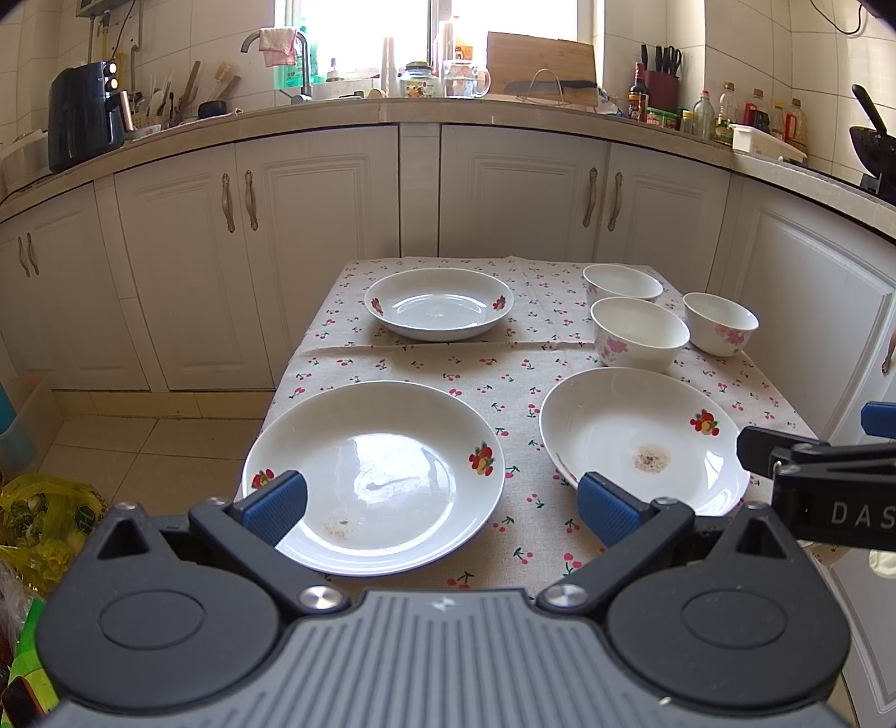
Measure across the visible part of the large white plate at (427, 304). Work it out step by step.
Real size ≈ 17.7 cm
Edges: (364, 302), (511, 307)
Apparent size = √((511 − 364)² + (307 − 302)²) = 147 px
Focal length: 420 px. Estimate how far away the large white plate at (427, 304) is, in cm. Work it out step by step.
Depth = focal length × real size / apparent size = 420 × 17.7 / 147 = 50.6 cm
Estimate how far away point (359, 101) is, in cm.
68.4
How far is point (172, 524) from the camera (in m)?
0.082
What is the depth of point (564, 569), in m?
0.239
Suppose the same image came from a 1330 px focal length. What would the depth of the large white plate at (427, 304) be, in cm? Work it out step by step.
Depth = focal length × real size / apparent size = 1330 × 17.7 / 147 = 160.1 cm
